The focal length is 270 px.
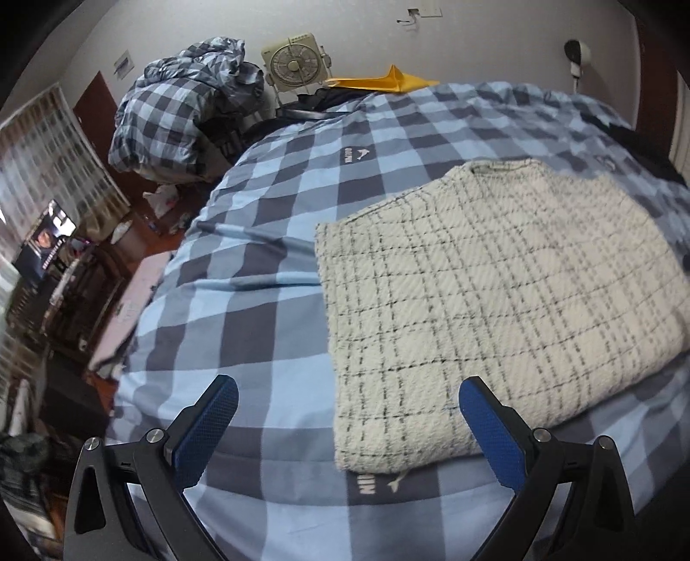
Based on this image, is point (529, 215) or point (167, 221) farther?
point (167, 221)

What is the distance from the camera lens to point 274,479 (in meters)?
0.20

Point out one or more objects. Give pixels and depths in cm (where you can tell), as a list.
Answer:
- blue checked bed cover (258,302): 32.3 cm
- lit screen (45,246)
- folded cream checked garment (496,302): 23.6 cm
- box fan (295,65)

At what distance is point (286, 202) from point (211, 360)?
305 mm

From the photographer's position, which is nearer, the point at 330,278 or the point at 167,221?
the point at 330,278

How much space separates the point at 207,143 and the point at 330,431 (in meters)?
1.45

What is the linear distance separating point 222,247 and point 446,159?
0.43 metres

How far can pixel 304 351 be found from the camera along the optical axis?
0.27 meters

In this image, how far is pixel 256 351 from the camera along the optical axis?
0.933 ft

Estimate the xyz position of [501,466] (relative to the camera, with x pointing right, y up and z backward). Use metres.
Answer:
(0.050, -0.056, -0.065)

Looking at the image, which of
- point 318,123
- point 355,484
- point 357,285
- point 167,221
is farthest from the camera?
point 167,221

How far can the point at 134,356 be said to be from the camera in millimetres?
327

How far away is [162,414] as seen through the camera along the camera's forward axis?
0.820 feet

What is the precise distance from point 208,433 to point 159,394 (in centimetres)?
29.7

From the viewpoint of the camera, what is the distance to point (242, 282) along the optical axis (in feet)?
1.13

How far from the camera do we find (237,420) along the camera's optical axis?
0.24m

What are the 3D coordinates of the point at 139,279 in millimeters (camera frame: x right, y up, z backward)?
(-1336, 122, -1300)

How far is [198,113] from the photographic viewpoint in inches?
34.76
